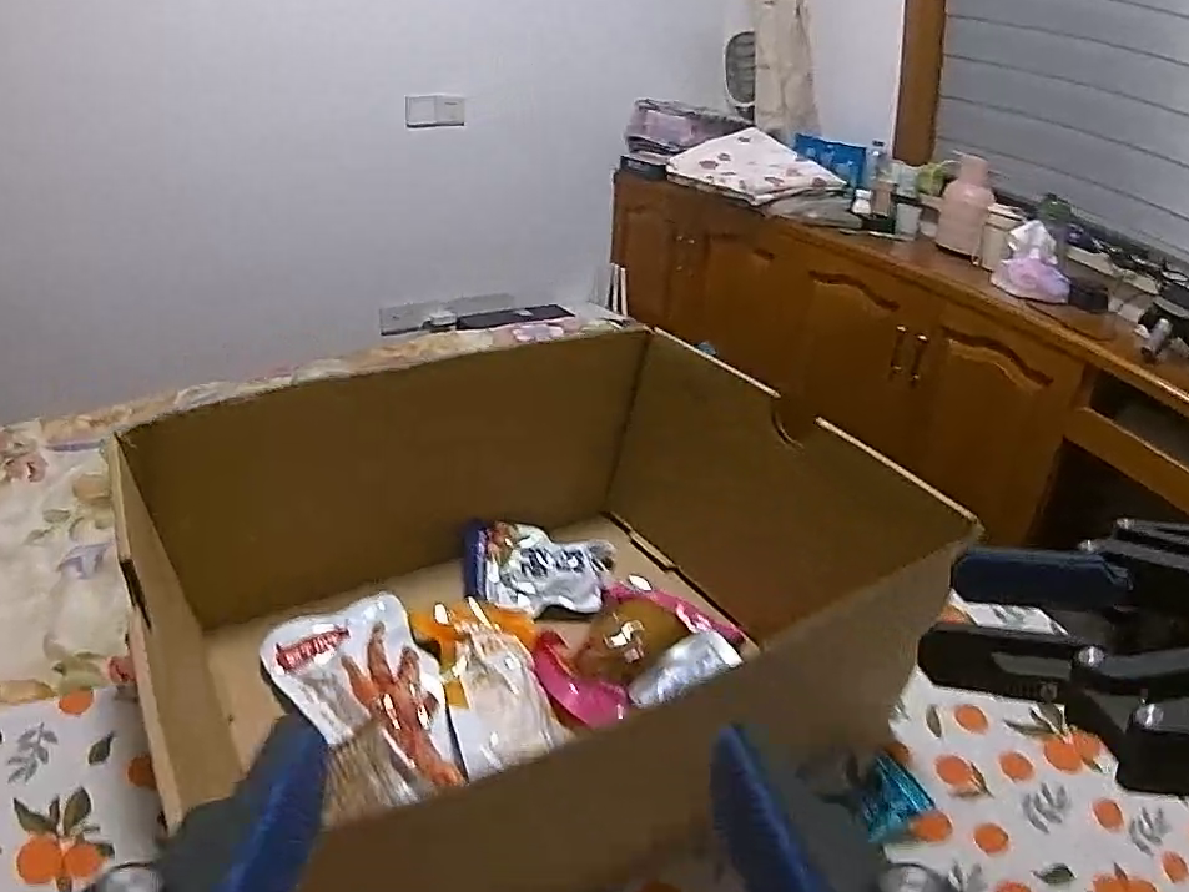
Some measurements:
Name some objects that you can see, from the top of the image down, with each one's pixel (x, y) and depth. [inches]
1. pink bottle: [966, 205]; 55.7 in
2. wooden cabinet: [660, 235]; 82.5 in
3. wooden cabinet: [754, 281]; 71.4 in
4. wooden cabinet: [854, 342]; 61.8 in
5. wooden cabinet: [988, 406]; 50.6 in
6. brown snack wrapper: [629, 635]; 13.9 in
7. red and white snack packet: [358, 674]; 13.6 in
8. teal snack packet: [883, 795]; 11.4 in

